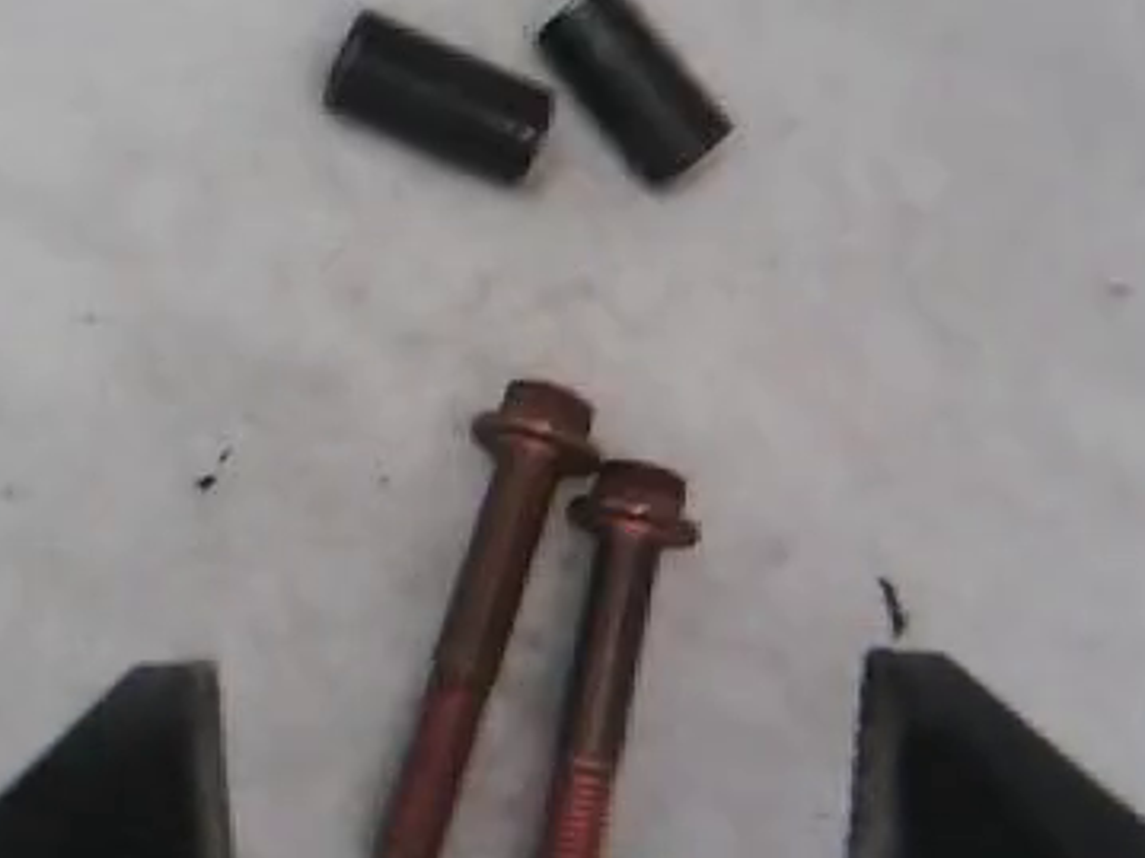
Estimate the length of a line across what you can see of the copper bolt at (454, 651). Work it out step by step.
True size: about 6.6 cm
Edges: (376, 851), (558, 387)
Size in the image = sqrt((558 - 376)^2 + (851 - 387)^2) = 498 px
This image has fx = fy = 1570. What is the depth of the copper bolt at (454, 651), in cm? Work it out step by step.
Depth = focal length * true size / size in the image = 1570 * 6.6 / 498 = 20.8 cm
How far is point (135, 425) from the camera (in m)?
0.205
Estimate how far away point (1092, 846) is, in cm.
8.7
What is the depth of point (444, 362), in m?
0.222
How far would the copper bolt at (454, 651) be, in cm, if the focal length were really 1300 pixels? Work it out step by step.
Depth = focal length * true size / size in the image = 1300 * 6.6 / 498 = 17.2 cm
